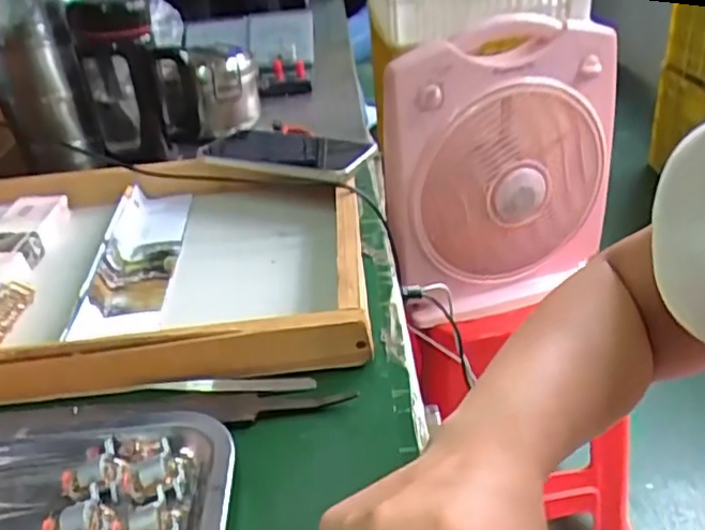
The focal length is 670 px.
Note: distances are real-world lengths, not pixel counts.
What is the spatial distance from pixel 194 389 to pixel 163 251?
8.17 inches

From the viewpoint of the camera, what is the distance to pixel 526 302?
0.979 meters

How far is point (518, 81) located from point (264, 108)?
376 millimetres

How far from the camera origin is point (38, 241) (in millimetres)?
602

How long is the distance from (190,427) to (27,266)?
278 millimetres

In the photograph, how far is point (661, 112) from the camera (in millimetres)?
2118

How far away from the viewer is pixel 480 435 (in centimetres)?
25.8

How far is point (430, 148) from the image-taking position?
824 mm

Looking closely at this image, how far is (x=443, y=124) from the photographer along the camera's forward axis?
81.6 centimetres

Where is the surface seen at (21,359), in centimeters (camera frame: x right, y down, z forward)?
(-20.8, 6.0, 41.9)

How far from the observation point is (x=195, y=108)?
89.1 cm

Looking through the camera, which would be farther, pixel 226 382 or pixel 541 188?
pixel 541 188

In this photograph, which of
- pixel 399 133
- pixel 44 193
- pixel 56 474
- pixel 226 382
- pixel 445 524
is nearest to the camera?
pixel 445 524

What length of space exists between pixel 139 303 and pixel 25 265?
124mm

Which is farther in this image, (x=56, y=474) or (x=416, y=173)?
(x=416, y=173)

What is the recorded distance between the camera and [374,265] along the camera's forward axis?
532 mm

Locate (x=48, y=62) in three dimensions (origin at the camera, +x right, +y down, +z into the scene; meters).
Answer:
(-0.375, -0.249, 0.823)

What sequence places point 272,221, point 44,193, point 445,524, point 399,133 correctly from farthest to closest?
point 399,133, point 44,193, point 272,221, point 445,524

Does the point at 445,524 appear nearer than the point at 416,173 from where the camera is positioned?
Yes

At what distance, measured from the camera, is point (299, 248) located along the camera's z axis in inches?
22.15

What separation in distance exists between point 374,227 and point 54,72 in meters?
0.484

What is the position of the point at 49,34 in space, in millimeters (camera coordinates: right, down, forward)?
(-363, -276, 800)

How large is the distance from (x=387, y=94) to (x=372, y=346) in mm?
383
